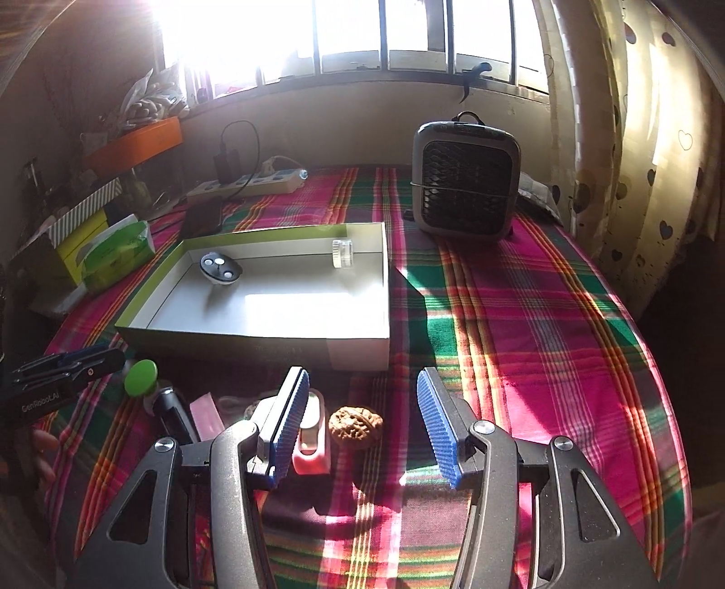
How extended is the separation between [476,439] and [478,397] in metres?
0.10

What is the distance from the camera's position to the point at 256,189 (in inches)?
17.83

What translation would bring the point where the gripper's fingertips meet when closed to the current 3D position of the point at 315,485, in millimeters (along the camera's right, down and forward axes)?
(-26, 65, 2)

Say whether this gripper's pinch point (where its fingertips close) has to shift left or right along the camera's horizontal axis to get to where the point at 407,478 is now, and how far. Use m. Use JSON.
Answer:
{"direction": "right", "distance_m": 0.025}

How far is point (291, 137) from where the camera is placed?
0.53 m

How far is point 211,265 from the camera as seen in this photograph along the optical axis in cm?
25.9

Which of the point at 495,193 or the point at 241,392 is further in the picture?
the point at 495,193

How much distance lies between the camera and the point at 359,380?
18.2 cm

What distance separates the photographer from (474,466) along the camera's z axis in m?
0.07

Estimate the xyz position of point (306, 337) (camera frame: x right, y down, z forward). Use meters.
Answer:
(-0.032, 0.020, 0.163)

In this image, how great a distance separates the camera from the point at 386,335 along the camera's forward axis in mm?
161

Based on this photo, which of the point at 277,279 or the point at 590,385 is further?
the point at 277,279

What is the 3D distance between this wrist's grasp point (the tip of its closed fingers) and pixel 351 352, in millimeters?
43

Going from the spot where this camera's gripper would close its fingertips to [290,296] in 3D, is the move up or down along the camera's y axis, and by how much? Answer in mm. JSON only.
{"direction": "up", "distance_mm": 43}

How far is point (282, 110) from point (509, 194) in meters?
0.51

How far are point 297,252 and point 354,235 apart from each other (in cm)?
6.5

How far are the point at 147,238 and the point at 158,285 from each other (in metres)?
0.14

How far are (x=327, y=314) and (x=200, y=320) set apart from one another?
123mm

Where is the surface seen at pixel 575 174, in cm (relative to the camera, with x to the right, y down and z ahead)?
(33.3, -20.2, 30.2)

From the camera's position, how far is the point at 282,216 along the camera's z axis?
1.238 ft

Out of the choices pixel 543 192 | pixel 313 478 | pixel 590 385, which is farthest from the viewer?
pixel 543 192

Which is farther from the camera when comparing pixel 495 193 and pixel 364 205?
pixel 364 205

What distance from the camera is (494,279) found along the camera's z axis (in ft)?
0.83

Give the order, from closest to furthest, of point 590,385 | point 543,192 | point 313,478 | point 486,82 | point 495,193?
point 313,478
point 590,385
point 495,193
point 543,192
point 486,82

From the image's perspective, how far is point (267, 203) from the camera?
423 millimetres

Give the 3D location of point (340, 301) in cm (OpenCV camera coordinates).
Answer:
(-1.7, -0.2, 23.7)

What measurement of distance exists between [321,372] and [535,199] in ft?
1.31
